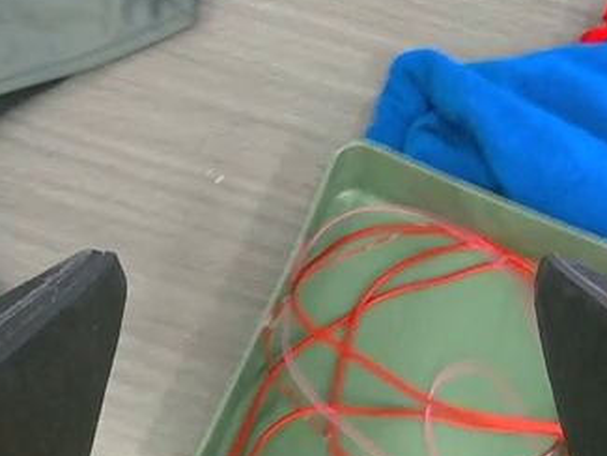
Prompt: Moving the blue cloth located at (591, 135) away from the photo's centre by pushing: which side is the pusher on, right or left?
Response: left

Prompt: Within the frame, could more equal-width items be lined up side by side to the left of the blue cloth located at (591, 135) than to its right?
Response: yes

